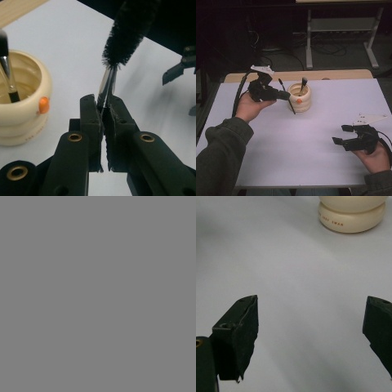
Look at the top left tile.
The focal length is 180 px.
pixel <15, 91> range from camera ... 21.7cm.
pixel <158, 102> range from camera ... 38.0cm.
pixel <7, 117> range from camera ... 17.6cm.
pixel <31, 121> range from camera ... 20.8cm.
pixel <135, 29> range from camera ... 7.7cm.
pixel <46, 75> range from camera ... 21.0cm.
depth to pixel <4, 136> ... 21.6cm.
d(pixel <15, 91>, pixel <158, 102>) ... 28.2cm.
